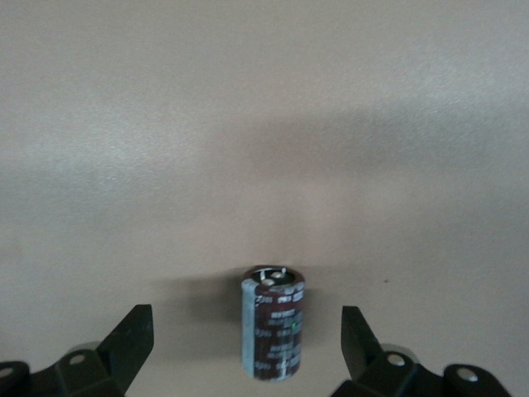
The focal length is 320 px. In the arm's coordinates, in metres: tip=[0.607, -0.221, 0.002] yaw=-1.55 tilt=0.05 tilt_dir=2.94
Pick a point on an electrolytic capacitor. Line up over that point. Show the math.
Electrolytic capacitor: pixel (274, 323)
Where the gripper would land: (247, 323)
Gap right in the picture ≈ 0.014 m
Gap up in the picture ≈ 0.012 m
Picture right, in the arm's axes = (cos(yaw), sin(yaw)) = (cos(-1.55), sin(-1.55)) = (0.021, -1.000)
Picture up, in the arm's axes = (-sin(yaw), cos(yaw)) = (1.000, 0.021)
Move = gap right × picture right + gap up × picture up = 0.014 × (0.021, -1.000) + 0.012 × (1.000, 0.021) = (0.012, -0.014) m
Goal = tip + move = (0.607, -0.221) + (0.012, -0.014) = (0.619, -0.235) m
Length of the move = √(0.012² + (-0.014)²) = 0.018 m
Lined up before the move (within 0.02 m)? 0.018 < 0.02, so yes
